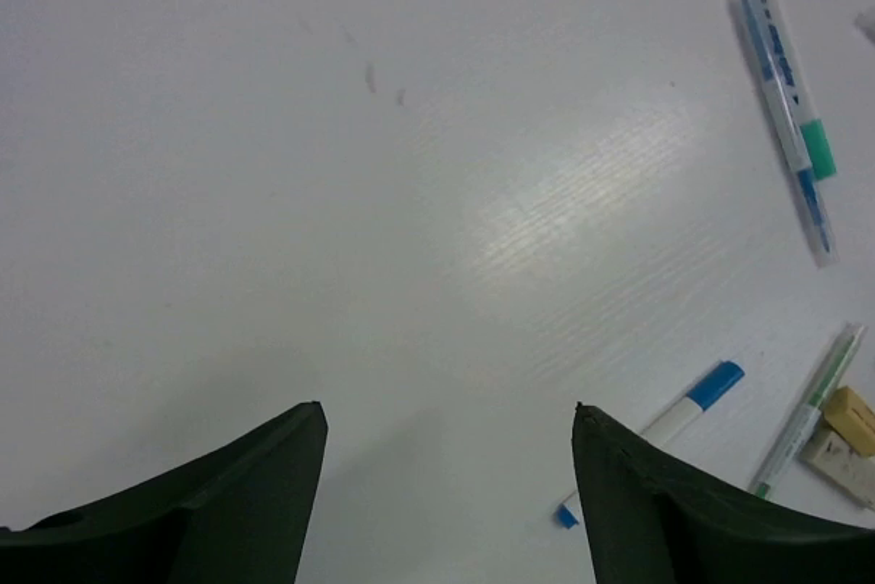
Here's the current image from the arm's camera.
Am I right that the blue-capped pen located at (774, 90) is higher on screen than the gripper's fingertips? Yes.
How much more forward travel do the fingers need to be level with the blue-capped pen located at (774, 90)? 205mm.
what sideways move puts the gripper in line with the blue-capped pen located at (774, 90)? Right by 166mm.
